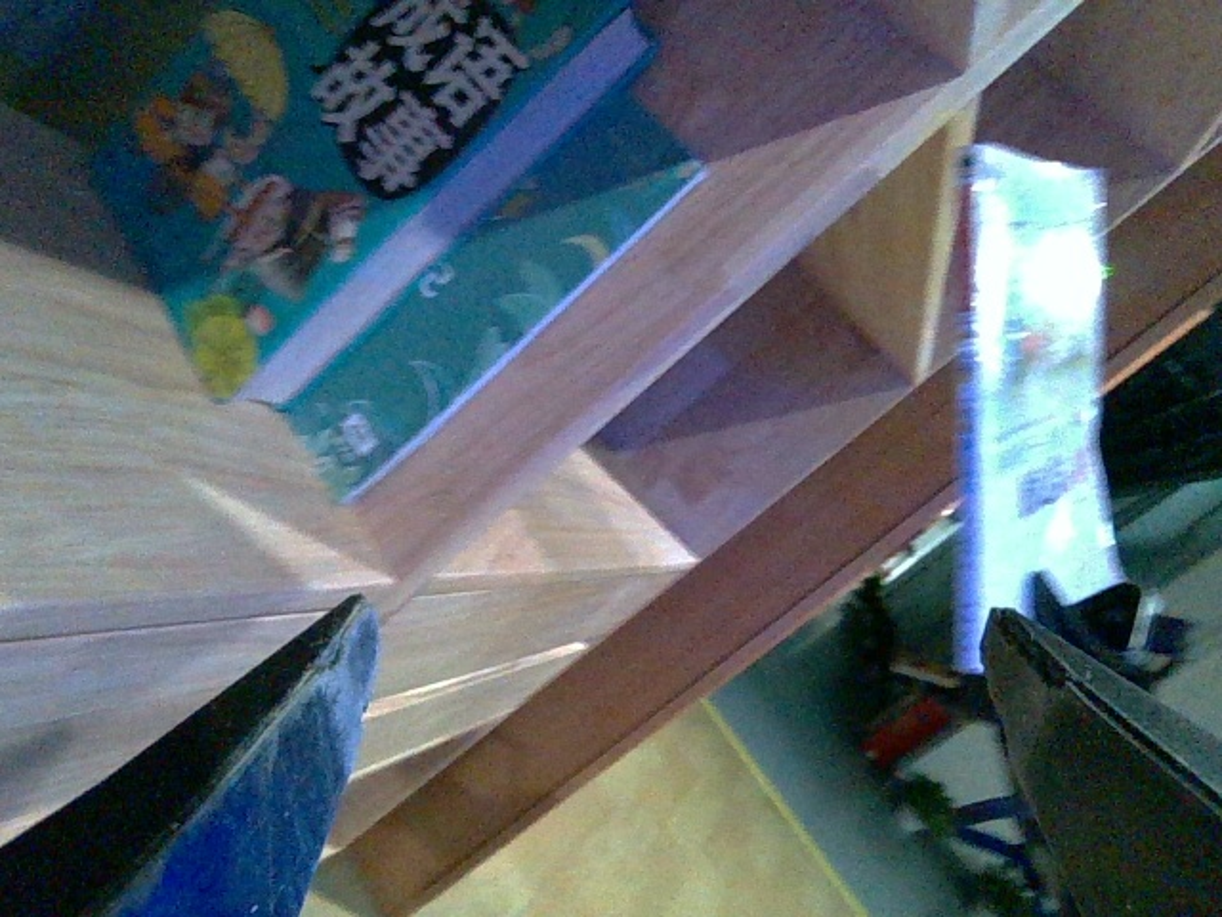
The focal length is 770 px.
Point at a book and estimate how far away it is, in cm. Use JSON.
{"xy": [617, 172], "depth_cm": 33.6}
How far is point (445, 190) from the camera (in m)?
0.326
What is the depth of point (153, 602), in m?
0.236
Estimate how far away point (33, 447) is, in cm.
23.6
